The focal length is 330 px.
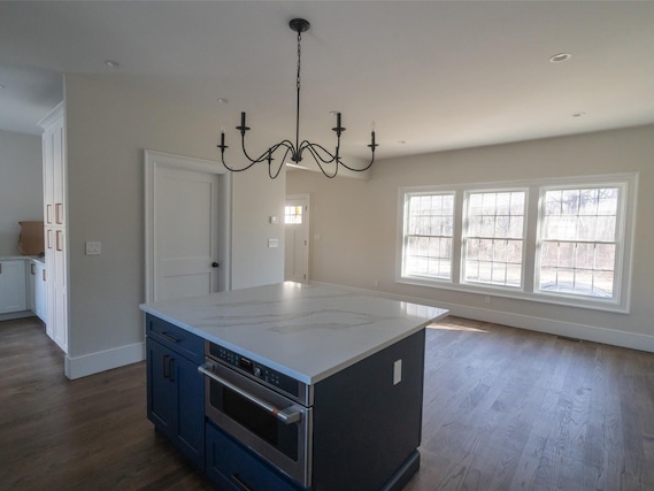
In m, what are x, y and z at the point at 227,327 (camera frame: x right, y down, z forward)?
(-0.50, 0.41, 1.68)

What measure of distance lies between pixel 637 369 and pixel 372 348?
12.4 feet

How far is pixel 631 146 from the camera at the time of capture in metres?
4.06

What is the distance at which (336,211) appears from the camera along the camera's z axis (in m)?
7.04

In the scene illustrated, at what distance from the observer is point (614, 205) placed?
14.0 ft

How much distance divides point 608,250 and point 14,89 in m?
6.92

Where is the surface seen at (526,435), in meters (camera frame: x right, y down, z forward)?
(1.43, 1.35, 2.38)

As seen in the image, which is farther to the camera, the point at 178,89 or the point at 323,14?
the point at 178,89

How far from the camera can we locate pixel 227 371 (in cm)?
155

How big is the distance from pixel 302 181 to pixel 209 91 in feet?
14.3

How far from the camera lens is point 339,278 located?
23.2ft

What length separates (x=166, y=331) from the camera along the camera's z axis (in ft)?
6.53

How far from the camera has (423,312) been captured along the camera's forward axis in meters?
2.03

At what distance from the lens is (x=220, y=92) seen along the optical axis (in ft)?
10.7

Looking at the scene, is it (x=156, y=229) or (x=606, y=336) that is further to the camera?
(x=606, y=336)

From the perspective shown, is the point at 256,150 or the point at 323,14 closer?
the point at 323,14

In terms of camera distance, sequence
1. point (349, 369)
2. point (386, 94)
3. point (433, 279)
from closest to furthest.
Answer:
point (349, 369), point (386, 94), point (433, 279)

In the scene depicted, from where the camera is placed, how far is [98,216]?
311 centimetres

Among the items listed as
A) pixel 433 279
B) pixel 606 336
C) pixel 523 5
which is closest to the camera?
pixel 523 5

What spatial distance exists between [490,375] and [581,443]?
1.03m

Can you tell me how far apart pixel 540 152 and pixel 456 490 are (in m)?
4.48

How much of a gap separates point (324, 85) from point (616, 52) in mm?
2159

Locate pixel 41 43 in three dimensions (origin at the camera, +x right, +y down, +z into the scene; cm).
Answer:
(-204, -145, 239)
